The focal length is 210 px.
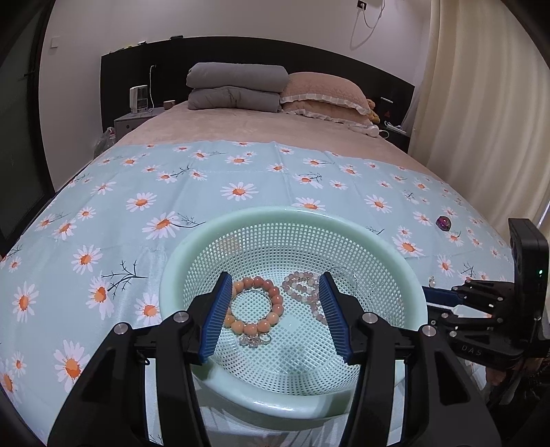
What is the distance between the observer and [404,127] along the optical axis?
5.333 feet

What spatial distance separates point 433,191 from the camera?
0.57 meters

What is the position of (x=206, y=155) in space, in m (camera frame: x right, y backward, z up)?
(-0.172, -0.494, 0.170)

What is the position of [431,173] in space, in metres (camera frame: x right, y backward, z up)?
(0.799, -0.838, 0.256)

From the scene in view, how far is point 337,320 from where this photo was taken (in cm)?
8.3

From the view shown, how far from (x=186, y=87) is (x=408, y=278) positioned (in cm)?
183.7

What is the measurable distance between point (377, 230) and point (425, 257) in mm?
108

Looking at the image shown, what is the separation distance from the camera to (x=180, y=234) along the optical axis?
0.867 ft

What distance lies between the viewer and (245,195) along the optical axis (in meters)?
0.36

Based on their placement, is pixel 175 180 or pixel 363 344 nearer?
pixel 363 344

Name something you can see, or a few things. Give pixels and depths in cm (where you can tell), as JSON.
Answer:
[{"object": "orange bead bracelet", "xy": [256, 306]}, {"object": "mint basket", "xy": [292, 220], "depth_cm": 23.7}]

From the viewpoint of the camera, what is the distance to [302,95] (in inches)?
47.52

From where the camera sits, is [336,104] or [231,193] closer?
[231,193]

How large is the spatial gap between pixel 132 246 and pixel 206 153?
34.8 centimetres

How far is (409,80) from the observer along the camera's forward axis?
1443 millimetres

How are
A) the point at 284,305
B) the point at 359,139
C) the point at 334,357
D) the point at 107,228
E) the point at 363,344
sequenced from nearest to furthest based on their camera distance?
the point at 363,344, the point at 334,357, the point at 284,305, the point at 107,228, the point at 359,139

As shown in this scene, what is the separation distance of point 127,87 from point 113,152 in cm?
141.8

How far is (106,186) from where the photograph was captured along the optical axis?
334mm
